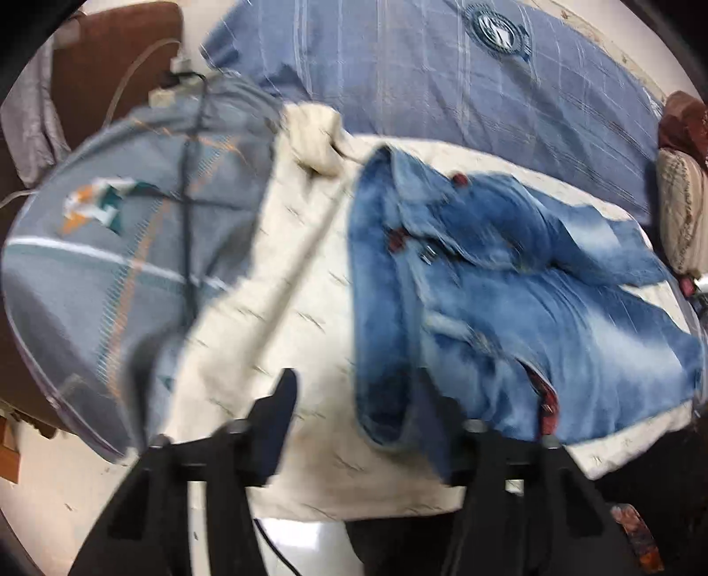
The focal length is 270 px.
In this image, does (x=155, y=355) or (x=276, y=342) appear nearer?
(x=155, y=355)

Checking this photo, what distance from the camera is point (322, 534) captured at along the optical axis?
0.426ft

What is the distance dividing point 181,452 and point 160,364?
115 mm

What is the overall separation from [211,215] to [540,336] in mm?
301

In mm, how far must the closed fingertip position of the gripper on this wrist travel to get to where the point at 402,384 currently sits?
62

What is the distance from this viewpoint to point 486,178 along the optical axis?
0.25 meters

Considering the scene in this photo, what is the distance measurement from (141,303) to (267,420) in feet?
0.46

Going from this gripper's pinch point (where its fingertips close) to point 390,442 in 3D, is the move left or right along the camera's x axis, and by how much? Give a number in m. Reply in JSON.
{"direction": "right", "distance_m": 0.024}

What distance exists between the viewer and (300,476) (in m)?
0.15

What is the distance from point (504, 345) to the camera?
17.4 centimetres

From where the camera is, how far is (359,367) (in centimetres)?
18.7

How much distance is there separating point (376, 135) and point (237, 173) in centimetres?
27.4

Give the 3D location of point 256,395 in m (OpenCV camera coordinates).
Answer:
(-0.068, 0.064, 0.176)

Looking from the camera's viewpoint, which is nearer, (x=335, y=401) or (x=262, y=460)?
(x=262, y=460)

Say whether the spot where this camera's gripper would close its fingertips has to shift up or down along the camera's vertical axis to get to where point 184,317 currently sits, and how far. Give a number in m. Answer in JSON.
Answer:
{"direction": "up", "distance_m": 0.025}

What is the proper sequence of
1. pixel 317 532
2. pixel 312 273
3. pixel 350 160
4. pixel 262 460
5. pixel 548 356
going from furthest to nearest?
1. pixel 350 160
2. pixel 312 273
3. pixel 548 356
4. pixel 317 532
5. pixel 262 460

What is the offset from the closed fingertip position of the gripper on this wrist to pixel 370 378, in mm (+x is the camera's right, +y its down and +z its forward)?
(12, 16, 51)

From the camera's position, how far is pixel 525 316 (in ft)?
0.61

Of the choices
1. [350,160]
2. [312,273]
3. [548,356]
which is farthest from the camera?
[350,160]

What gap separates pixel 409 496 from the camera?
0.456 ft

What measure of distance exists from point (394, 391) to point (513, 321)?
0.11 meters

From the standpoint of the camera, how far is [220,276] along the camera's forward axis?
0.662ft

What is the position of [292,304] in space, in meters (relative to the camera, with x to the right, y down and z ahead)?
(-0.050, 0.000, 0.220)

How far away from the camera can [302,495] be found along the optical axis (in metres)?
0.14

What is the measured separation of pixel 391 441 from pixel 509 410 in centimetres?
8.4

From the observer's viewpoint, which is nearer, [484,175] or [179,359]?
[179,359]

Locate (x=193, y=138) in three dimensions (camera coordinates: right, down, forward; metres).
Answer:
(-0.180, -0.187, 0.224)
